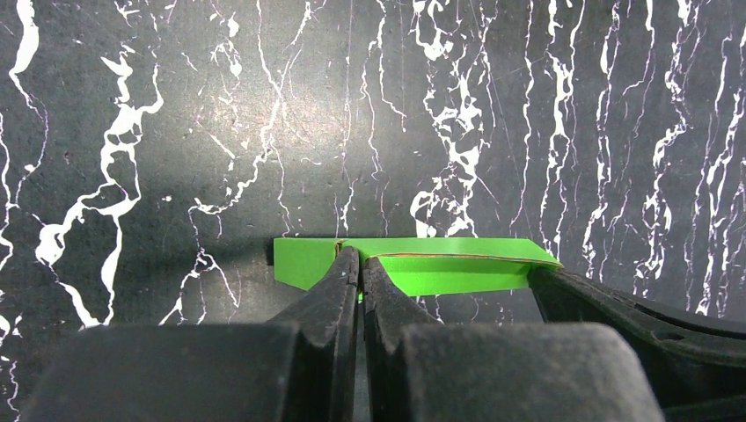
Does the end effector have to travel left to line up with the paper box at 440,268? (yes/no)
no
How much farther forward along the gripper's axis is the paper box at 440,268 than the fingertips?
about 13 mm
